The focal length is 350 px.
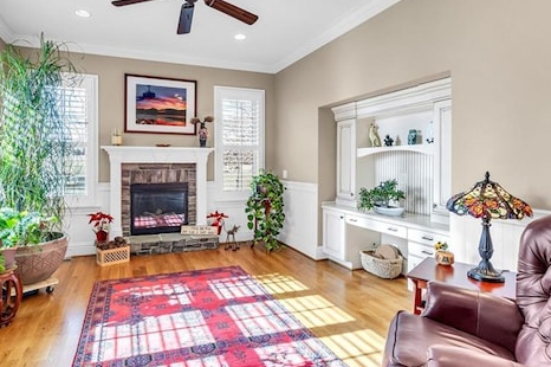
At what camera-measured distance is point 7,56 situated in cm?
309

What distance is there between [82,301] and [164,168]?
7.84 ft

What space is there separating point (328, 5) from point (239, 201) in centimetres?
319

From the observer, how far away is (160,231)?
5.25 m

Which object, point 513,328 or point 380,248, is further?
point 380,248

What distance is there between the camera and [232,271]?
4.14 meters

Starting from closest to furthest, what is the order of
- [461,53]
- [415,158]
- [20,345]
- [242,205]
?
1. [20,345]
2. [461,53]
3. [415,158]
4. [242,205]

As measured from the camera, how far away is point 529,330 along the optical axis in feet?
5.45

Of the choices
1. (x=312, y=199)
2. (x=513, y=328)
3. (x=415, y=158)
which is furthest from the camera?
(x=312, y=199)

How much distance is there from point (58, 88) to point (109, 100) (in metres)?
1.47

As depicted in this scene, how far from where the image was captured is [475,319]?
5.85ft

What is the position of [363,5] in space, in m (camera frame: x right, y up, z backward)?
(0.89, 1.81, -3.59)

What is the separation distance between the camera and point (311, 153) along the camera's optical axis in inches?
190

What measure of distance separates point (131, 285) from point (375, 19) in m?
3.73

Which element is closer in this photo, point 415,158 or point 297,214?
point 415,158

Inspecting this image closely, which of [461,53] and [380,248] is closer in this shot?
[461,53]

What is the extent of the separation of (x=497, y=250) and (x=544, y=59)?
1.31 metres

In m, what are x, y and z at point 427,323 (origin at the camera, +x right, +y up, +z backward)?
(0.73, -0.68, -1.74)

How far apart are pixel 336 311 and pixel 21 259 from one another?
2876mm

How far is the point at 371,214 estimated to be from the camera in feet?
13.2

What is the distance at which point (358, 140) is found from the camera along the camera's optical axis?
14.6 feet

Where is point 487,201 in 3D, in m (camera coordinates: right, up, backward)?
(1.26, -0.11, -2.16)

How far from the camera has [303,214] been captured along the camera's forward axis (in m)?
5.05
